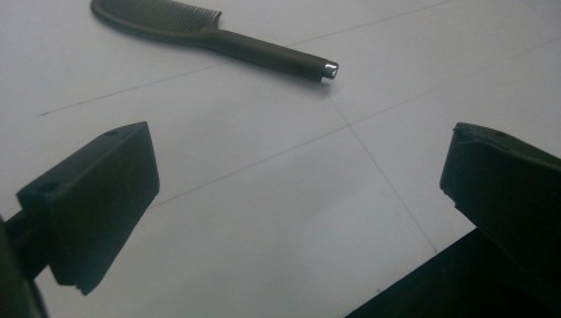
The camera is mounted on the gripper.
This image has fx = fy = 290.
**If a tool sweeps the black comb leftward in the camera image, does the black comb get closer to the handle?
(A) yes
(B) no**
(B)

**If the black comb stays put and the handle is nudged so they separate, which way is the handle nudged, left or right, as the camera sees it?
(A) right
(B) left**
(A)

